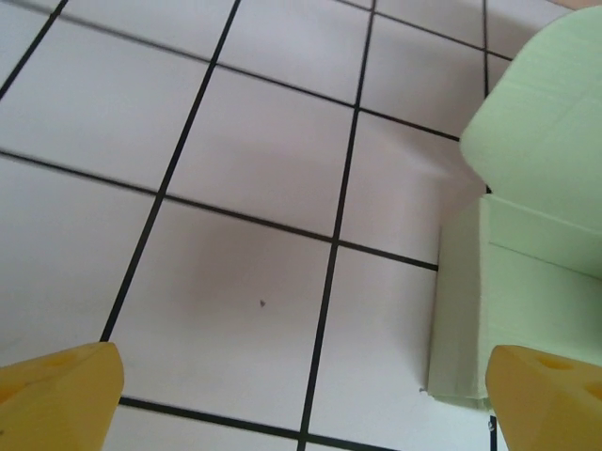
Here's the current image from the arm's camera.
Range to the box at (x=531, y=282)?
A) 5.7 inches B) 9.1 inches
B
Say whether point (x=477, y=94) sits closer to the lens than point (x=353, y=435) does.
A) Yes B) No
B
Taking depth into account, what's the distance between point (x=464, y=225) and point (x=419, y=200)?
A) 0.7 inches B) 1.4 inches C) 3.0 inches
B
